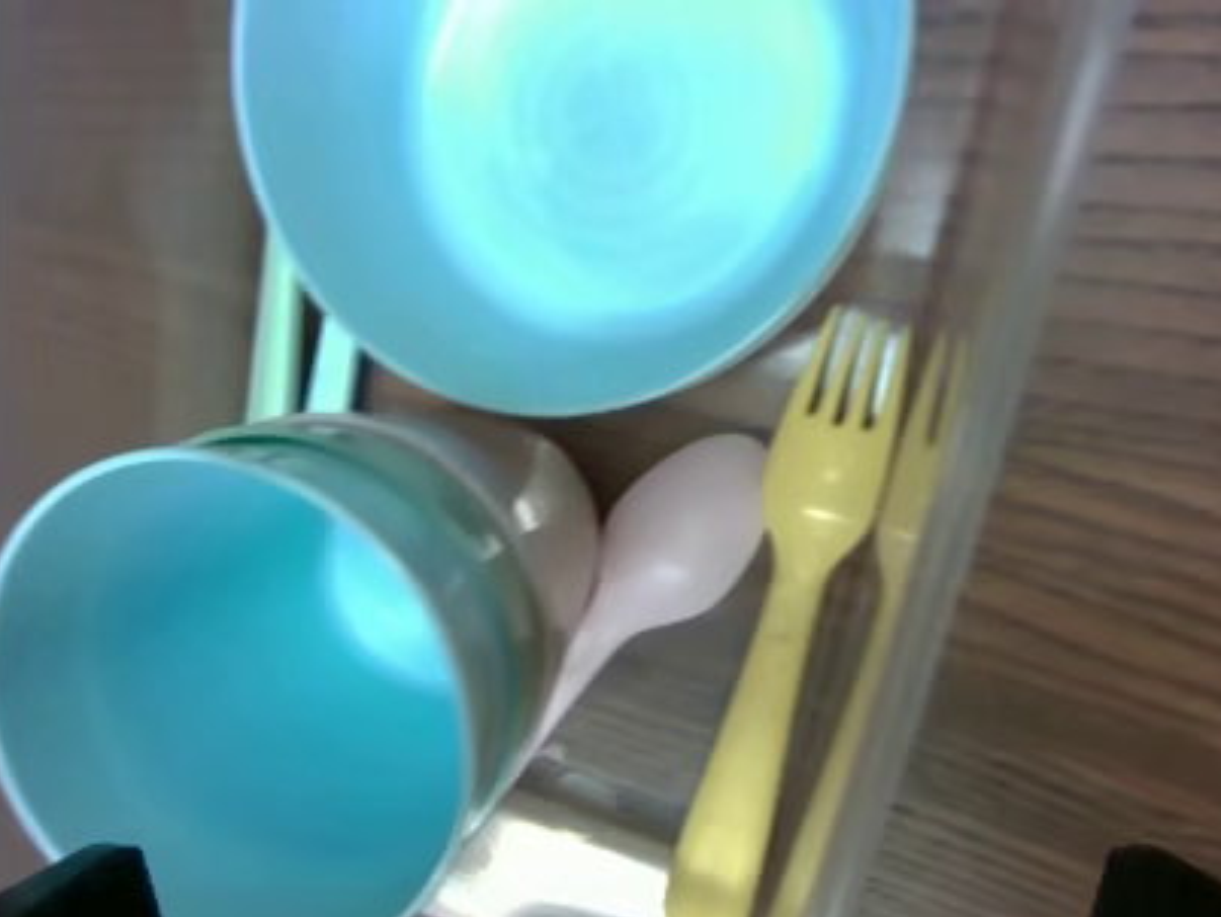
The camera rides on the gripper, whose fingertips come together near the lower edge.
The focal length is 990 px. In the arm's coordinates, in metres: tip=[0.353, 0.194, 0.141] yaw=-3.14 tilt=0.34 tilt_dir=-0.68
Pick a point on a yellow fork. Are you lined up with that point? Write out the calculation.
Yellow fork: pixel (830, 456)
Where the gripper would land: (774, 570)
Error right in the picture ≈ 0.011 m
Error up in the picture ≈ 0.027 m
Picture right, in the arm's axes = (cos(yaw), sin(yaw)) = (cos(-3.14), sin(-3.14)) = (-1.000, -0.002)
Picture up, in the arm's axes = (-sin(yaw), cos(yaw)) = (0.002, -1.000)
Move = error right * picture right + error up * picture up = 0.011 * (-1.000, -0.002) + 0.027 * (0.002, -1.000) = (-0.011, -0.027) m
Target = tip + move = (0.353, 0.194) + (-0.011, -0.027) = (0.342, 0.167) m
Distance to move = sqrt((-0.011)^2 + (-0.027)^2) = 0.029 m
Lined up (within 0.02 m)? 0.029 >= 0.02, so no
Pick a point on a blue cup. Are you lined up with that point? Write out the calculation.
Blue cup: pixel (256, 666)
Where the gripper would land: (774, 570)
Error right in the picture ≈ -0.086 m
Error up in the picture ≈ -0.007 m
Picture right, in the arm's axes = (cos(yaw), sin(yaw)) = (cos(-3.14), sin(-3.14)) = (-1.000, -0.002)
Picture up, in the arm's axes = (-sin(yaw), cos(yaw)) = (0.002, -1.000)
Move = error right * picture right + error up * picture up = -0.086 * (-1.000, -0.002) + (-0.007) * (0.002, -1.000) = (0.086, 0.007) m
Target = tip + move = (0.353, 0.194) + (0.086, 0.007) = (0.439, 0.201) m
Distance to move = sqrt(0.086^2 + 0.007^2) = 0.086 m
Lined up (within 0.02 m)? 0.086 >= 0.02, so no
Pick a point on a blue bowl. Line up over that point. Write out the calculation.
Blue bowl: pixel (566, 180)
Where the gripper would land: (774, 570)
Error right in the picture ≈ -0.046 m
Error up in the picture ≈ 0.085 m
Picture right, in the arm's axes = (cos(yaw), sin(yaw)) = (cos(-3.14), sin(-3.14)) = (-1.000, -0.002)
Picture up, in the arm's axes = (-sin(yaw), cos(yaw)) = (0.002, -1.000)
Move = error right * picture right + error up * picture up = -0.046 * (-1.000, -0.002) + 0.085 * (0.002, -1.000) = (0.046, -0.085) m
Target = tip + move = (0.353, 0.194) + (0.046, -0.085) = (0.399, 0.109) m
Distance to move = sqrt(0.046^2 + (-0.085)^2) = 0.097 m
Already lined up (within 0.02 m)? 0.097 >= 0.02, so no
